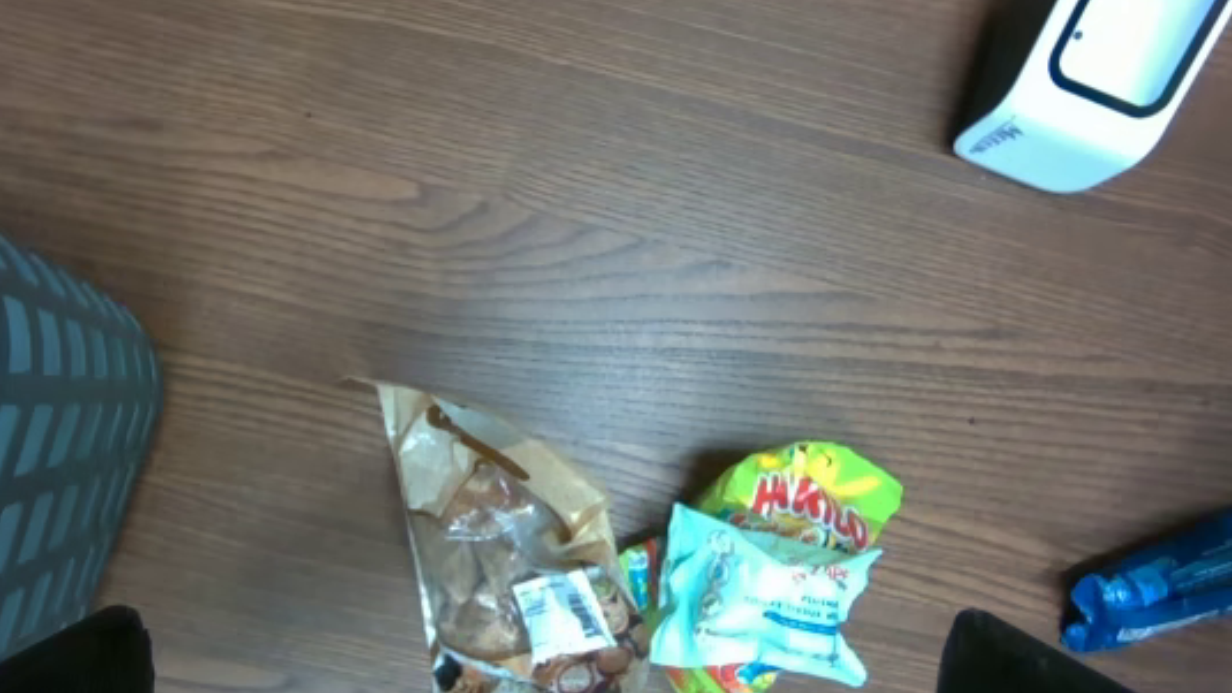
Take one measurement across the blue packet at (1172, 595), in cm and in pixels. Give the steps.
Real size ≈ 4.9 cm
Edges: (1158, 545), (1180, 625)
Size in the image = √((1180 − 1158)² + (625 − 545)²) = 83 px
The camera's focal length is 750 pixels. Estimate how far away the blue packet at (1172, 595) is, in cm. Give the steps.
Distance = focal length × real size ÷ size in the image = 750 × 4.9 ÷ 83 = 44.3 cm
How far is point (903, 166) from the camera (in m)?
0.46
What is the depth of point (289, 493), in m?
0.42
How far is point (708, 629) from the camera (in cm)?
36.9
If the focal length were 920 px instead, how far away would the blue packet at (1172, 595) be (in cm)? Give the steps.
Distance = focal length × real size ÷ size in the image = 920 × 4.9 ÷ 83 = 54.3 cm
